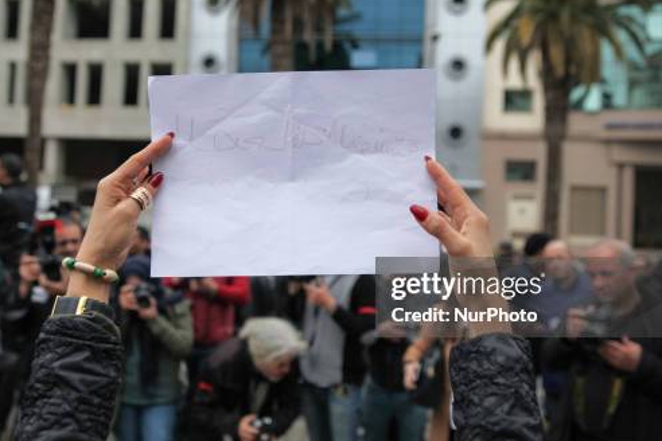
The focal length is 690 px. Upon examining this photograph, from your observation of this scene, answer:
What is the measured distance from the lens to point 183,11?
3387 centimetres

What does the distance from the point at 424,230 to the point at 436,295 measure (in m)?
0.16

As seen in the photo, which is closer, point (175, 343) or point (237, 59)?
point (175, 343)

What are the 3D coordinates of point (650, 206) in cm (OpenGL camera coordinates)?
(1544, 69, -3397)

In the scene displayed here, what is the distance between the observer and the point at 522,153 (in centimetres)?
3153

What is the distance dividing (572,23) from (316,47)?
46.9ft

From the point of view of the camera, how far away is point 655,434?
2956mm

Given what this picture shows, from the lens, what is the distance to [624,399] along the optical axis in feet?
10.1

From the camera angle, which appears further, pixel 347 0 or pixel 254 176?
pixel 347 0

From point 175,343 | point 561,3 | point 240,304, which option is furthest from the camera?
point 561,3

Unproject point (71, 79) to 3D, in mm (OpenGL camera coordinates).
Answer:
(-13533, 7345, -35267)

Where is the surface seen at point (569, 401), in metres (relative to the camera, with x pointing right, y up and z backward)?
(1.12, -0.85, -3.29)

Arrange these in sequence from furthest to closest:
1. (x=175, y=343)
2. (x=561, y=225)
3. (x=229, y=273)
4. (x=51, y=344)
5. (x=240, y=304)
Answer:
(x=561, y=225) → (x=240, y=304) → (x=175, y=343) → (x=229, y=273) → (x=51, y=344)

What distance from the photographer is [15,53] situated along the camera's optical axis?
34834 millimetres

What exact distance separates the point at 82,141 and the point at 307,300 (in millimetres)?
34339

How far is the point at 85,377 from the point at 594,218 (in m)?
32.5

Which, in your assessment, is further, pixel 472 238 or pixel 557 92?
pixel 557 92

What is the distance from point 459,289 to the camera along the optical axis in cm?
150

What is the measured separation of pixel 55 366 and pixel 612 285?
1703mm

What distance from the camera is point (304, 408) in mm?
4897

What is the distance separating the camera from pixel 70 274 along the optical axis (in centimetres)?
145

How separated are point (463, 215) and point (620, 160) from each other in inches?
1272

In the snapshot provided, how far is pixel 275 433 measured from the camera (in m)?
4.00
